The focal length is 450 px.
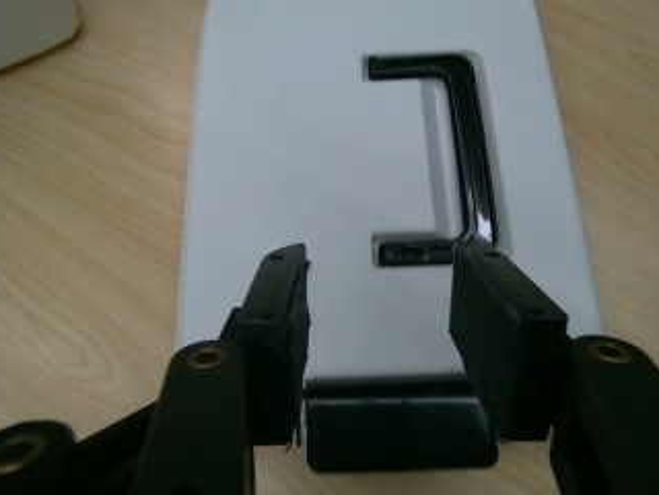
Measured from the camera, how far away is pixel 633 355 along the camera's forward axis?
0.218 feet

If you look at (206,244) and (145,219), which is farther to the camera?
(145,219)

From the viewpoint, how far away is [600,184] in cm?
22.2

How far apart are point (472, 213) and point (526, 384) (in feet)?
0.432

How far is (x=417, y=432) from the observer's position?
15.7 cm

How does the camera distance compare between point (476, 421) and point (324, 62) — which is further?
point (324, 62)

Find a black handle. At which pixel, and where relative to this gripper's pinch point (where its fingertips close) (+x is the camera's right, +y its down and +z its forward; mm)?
[470,135], offset (54, -59, 95)

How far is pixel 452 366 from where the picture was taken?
174mm

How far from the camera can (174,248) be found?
22.4 centimetres

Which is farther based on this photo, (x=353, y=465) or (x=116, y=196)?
(x=116, y=196)

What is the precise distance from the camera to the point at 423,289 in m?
0.187

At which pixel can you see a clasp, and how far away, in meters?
(398,423), 0.159 meters

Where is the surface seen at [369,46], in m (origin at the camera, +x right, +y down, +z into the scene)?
(0.021, -0.102, 0.227)

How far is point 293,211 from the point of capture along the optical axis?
7.92 inches

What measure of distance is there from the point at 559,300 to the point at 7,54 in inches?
12.16

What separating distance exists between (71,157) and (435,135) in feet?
0.628

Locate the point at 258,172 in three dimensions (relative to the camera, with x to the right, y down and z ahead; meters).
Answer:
(-0.033, -0.035, 0.208)

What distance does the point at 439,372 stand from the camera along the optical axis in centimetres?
17.4

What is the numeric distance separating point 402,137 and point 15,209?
201mm
